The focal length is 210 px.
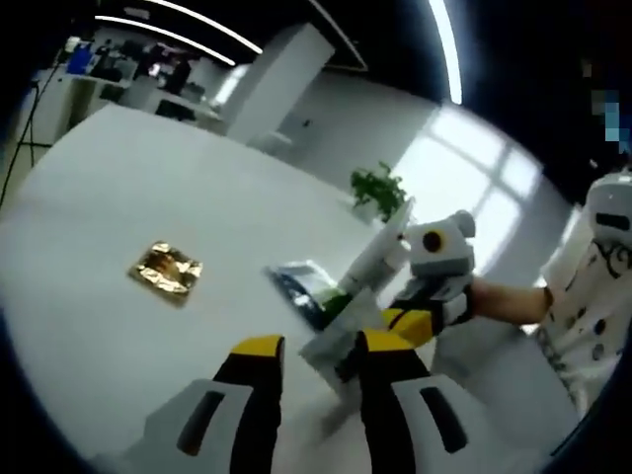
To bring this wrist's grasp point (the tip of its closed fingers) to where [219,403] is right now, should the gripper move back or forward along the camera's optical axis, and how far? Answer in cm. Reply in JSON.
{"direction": "back", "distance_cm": 7.6}

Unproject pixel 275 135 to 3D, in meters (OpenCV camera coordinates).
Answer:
(-0.286, -0.630, 1.190)

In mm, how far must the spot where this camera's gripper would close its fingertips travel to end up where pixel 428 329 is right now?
92

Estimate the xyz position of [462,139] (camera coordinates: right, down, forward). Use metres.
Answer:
(1.824, -1.241, 2.033)

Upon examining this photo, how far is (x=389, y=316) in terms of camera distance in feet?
0.531

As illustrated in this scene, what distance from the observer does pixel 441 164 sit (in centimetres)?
219.6

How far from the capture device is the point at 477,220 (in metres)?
1.968

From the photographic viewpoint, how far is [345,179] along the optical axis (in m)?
2.857

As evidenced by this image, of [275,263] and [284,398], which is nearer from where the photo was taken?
[284,398]

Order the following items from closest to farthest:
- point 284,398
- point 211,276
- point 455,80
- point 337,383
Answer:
point 337,383, point 284,398, point 211,276, point 455,80

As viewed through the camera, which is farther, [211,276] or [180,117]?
[180,117]

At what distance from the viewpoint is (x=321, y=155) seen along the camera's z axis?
3.058 m

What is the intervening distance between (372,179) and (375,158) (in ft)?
5.744

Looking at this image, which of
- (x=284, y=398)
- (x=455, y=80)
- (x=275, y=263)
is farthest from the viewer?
(x=455, y=80)

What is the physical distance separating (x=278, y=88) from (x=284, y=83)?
0.375 feet

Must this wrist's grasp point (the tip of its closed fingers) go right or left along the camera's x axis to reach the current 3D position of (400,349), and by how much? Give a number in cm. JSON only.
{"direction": "right", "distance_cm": 4.0}

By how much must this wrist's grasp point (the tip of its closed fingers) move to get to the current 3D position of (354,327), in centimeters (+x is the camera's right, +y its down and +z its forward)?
(2.4, 0.8, 0.2)

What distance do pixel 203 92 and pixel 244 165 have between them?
3473 millimetres

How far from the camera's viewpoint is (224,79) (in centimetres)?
361.2

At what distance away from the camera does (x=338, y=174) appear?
2.912 meters

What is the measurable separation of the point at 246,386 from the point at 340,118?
3447 millimetres

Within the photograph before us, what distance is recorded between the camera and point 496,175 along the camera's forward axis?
5.961 ft

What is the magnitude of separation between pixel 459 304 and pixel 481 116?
3146mm

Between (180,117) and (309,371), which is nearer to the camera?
(309,371)

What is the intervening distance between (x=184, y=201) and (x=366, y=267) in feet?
0.996

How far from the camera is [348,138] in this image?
284.2cm

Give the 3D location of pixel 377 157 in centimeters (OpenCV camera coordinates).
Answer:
(77.0, -106.5, 262.8)
